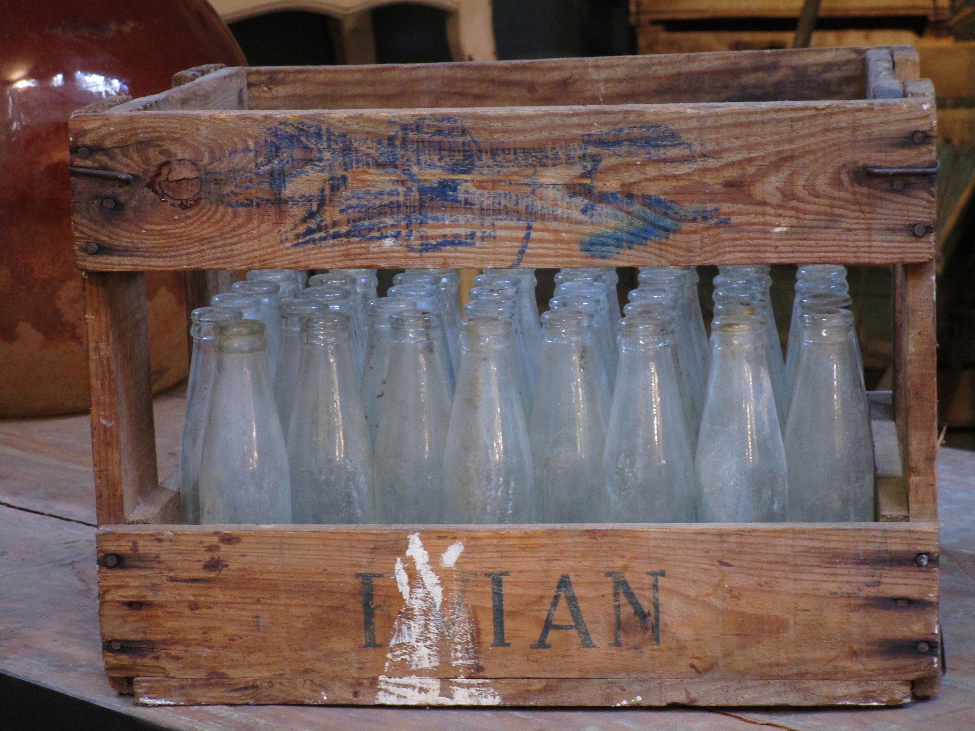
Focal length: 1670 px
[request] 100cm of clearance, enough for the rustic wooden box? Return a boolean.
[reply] True
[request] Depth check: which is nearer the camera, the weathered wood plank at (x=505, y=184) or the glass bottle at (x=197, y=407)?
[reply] The weathered wood plank.
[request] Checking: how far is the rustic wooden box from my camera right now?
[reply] 86.8cm.
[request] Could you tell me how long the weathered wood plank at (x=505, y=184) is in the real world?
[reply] 44.7cm.
